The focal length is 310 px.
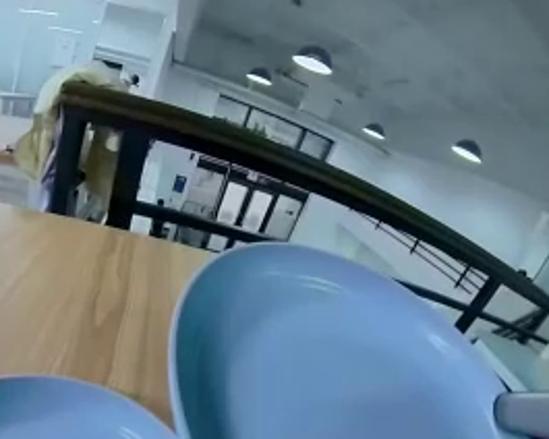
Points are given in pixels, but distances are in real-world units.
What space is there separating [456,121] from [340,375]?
22.244 feet

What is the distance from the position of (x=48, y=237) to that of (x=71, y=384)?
1.150ft

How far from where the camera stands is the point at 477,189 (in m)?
5.543

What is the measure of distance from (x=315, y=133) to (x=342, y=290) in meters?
7.392

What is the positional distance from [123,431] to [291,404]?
159 mm

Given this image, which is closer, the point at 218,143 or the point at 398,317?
the point at 398,317

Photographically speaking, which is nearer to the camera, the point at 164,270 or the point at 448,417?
the point at 448,417

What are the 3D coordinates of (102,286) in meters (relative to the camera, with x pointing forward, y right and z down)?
(0.386, -0.239, 0.086)

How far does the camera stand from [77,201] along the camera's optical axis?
717 mm

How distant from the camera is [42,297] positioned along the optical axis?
12.20 inches

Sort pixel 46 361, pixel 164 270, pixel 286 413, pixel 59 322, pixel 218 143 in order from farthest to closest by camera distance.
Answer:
1. pixel 218 143
2. pixel 164 270
3. pixel 59 322
4. pixel 46 361
5. pixel 286 413

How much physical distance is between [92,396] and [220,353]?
155mm

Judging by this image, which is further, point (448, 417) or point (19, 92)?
point (19, 92)

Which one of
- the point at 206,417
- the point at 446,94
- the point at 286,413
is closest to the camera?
the point at 206,417

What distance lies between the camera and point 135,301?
15.34 inches

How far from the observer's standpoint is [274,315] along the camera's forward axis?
0.175 m

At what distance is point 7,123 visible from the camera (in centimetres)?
121.3

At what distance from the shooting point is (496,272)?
1.139m

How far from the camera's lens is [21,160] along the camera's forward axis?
0.611 m

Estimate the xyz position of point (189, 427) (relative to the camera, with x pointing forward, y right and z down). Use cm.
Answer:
(9.2, -2.9, 7.4)

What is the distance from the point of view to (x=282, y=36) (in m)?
5.407

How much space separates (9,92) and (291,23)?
432.7cm

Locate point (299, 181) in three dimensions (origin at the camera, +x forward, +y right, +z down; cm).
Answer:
(79.0, 6.1, -9.4)
